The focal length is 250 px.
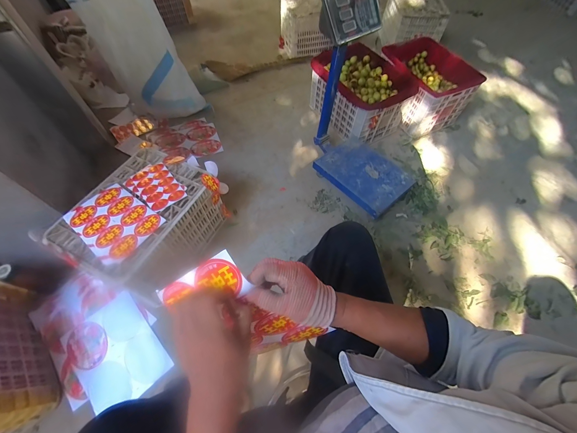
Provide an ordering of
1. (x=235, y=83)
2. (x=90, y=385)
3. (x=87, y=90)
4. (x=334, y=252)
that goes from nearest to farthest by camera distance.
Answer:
1. (x=334, y=252)
2. (x=90, y=385)
3. (x=87, y=90)
4. (x=235, y=83)

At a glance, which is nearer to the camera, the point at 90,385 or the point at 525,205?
the point at 90,385

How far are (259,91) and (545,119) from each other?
1.923 metres

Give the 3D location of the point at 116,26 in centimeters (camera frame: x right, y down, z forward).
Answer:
(-74.0, -81.7, 108.9)

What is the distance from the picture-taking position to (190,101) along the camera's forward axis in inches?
56.52

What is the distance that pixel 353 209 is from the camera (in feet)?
3.869

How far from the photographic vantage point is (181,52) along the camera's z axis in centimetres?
188.2

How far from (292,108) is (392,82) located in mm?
569

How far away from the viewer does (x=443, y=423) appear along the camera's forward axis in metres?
0.204

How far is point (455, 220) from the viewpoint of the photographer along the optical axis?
1172 mm

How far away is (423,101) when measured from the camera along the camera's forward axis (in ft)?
4.334

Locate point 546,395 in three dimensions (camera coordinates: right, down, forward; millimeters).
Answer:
(225, 156, 220)

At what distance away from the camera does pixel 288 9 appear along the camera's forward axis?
1.727 meters

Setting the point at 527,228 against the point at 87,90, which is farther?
the point at 87,90

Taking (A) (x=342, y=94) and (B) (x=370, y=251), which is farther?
(A) (x=342, y=94)

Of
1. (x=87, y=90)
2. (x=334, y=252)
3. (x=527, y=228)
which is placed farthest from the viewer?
(x=87, y=90)

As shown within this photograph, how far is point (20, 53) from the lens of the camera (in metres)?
0.916

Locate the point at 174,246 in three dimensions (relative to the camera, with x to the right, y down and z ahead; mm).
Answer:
(-402, 105, 894)

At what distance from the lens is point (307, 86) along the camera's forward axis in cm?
160.9

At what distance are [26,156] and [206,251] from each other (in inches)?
25.76

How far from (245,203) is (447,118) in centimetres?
126.7

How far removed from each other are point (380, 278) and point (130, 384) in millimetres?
853

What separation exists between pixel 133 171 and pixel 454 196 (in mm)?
1441
